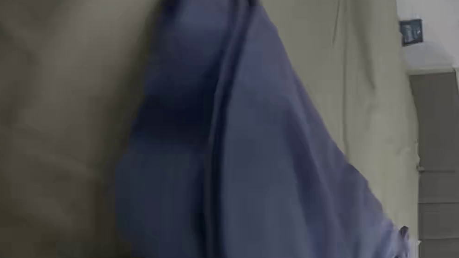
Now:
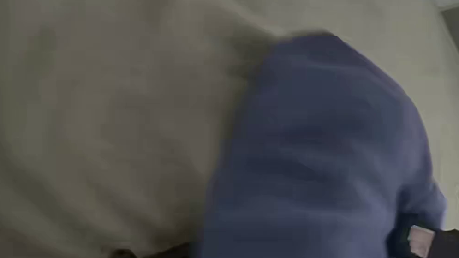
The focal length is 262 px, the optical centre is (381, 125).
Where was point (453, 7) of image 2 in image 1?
[419, 73]
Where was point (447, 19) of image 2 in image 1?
[411, 82]
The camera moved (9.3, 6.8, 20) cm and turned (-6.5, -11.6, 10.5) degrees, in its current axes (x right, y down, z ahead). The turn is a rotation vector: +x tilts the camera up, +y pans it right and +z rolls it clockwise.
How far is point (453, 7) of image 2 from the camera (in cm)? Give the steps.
In image 1: (419, 73)
Lens distortion: too large to triangulate
Depth ~ 124.4 cm
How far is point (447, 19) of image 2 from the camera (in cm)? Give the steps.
In image 1: (411, 82)
Lens distortion: too large to triangulate
Depth ~ 122.1 cm
